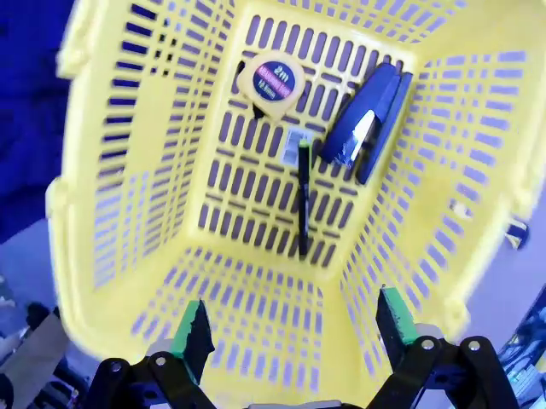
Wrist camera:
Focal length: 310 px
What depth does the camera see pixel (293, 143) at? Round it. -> The camera is 31 cm from pixel (293, 143).
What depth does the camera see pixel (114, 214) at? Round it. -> The camera is 21 cm from pixel (114, 214).
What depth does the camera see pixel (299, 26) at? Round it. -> The camera is 27 cm from pixel (299, 26).
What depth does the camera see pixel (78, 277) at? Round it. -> The camera is 19 cm from pixel (78, 277).
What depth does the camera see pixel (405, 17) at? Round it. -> The camera is 21 cm from pixel (405, 17).
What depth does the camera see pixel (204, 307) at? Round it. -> The camera is 14 cm from pixel (204, 307).
